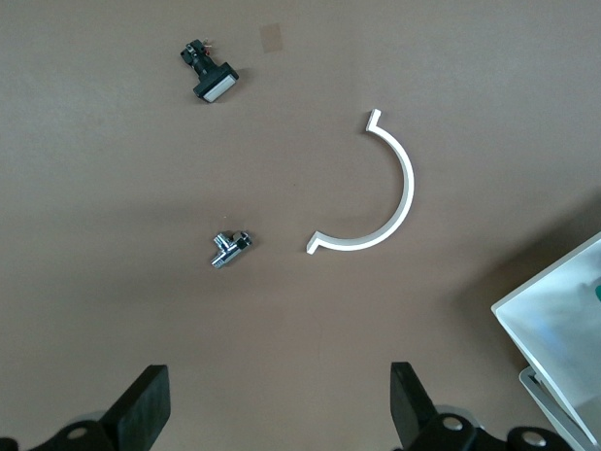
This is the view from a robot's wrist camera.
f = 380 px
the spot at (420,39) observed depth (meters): 0.44
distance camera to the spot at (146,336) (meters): 0.54
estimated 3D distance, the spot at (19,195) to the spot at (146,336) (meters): 0.25
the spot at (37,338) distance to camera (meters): 0.54
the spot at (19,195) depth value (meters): 0.49
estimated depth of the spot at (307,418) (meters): 0.56
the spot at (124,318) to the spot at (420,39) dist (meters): 0.53
